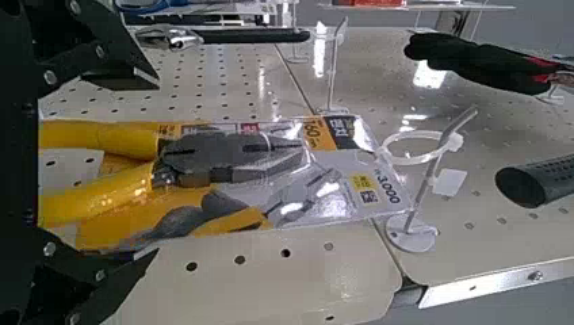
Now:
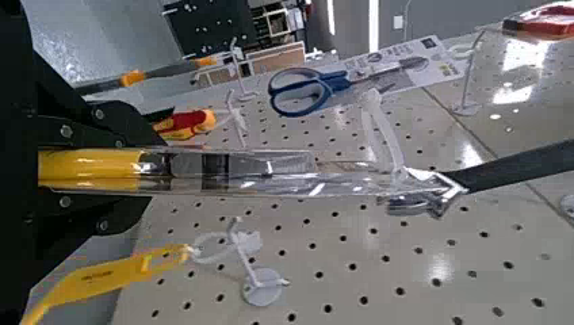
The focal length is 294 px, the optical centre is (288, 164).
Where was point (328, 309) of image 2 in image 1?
hidden
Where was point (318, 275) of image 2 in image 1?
hidden
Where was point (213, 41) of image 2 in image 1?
hidden
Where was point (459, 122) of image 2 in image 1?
[287, 65]
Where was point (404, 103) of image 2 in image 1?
[254, 51]
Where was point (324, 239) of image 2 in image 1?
[127, 108]
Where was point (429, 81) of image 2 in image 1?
[249, 12]
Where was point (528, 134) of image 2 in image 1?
[328, 77]
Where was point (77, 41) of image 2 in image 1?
out of view
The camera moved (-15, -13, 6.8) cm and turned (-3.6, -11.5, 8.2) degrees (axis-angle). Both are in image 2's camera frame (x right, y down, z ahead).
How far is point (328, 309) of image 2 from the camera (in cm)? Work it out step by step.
Match in image 1: hidden, so can't triangulate
Estimated depth ≈ 23.0 cm
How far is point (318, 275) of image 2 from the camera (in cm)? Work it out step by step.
Match in image 1: hidden, so can't triangulate
Estimated depth ≈ 25.2 cm
